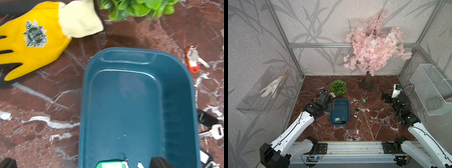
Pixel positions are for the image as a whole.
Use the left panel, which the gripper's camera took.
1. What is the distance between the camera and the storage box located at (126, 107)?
29.2 centimetres
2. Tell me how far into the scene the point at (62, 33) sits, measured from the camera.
26.5 centimetres
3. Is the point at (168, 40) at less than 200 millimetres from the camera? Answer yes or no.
no
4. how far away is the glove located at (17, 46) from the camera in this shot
23.3 centimetres
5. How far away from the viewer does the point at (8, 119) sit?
23.6 centimetres
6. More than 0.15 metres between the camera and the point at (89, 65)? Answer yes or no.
yes
